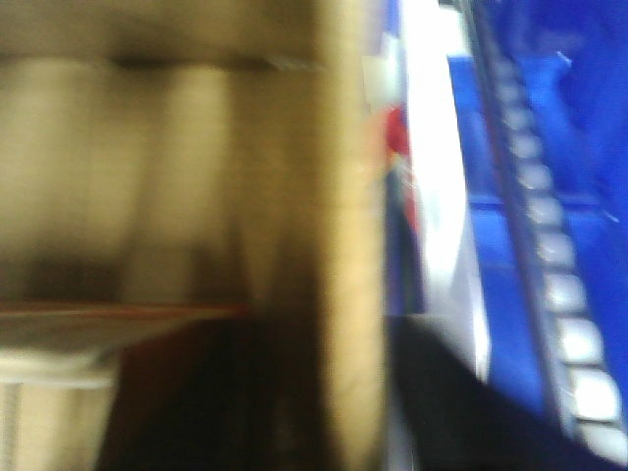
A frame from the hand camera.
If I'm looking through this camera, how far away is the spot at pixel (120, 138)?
About 0.268 m.
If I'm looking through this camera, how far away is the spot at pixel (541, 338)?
About 0.339 m.
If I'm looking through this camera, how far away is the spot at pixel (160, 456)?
About 0.069 m.
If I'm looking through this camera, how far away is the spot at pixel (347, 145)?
About 0.098 m.
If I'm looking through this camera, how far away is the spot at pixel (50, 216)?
About 0.259 m.
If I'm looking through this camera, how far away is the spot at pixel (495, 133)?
About 0.457 m.
